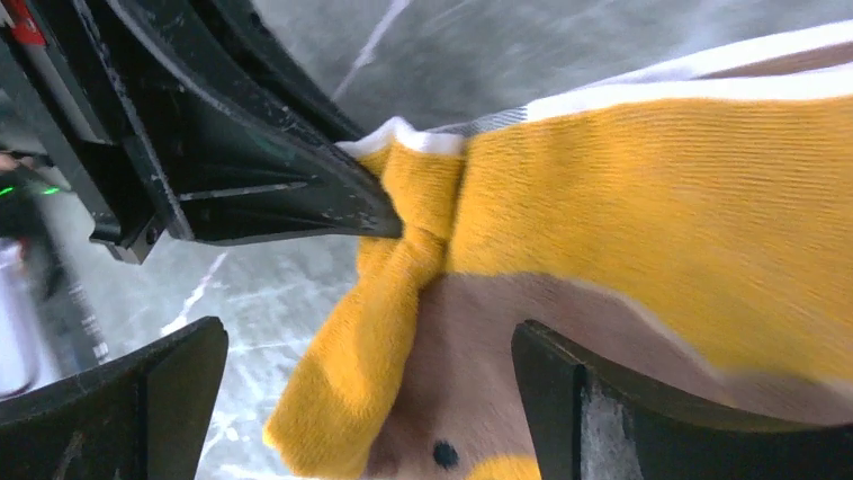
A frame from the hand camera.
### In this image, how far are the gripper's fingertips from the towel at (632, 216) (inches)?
3.1 inches

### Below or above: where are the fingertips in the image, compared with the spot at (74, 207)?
below

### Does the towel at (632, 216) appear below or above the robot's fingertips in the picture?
above

